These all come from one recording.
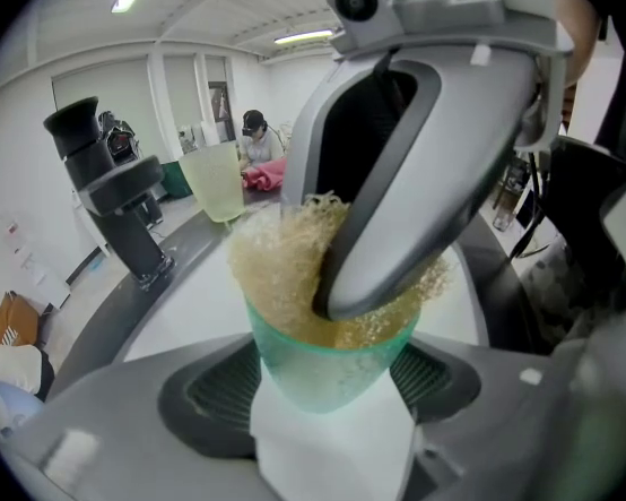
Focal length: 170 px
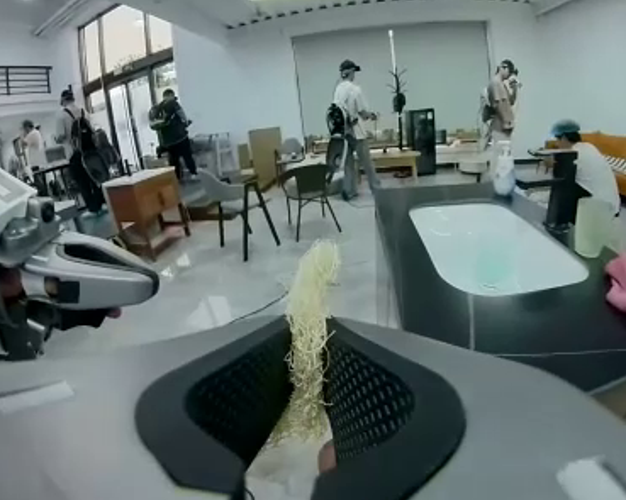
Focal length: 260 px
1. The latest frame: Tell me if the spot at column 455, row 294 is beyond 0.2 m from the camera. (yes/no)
yes
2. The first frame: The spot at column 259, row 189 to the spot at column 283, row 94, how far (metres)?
5.409 m
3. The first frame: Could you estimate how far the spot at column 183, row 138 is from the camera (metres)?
2.510 m
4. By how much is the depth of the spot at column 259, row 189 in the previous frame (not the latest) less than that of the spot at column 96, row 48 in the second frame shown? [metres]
3.638 m
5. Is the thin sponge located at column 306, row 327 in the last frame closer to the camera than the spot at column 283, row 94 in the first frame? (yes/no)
yes
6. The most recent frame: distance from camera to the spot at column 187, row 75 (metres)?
3.845 m
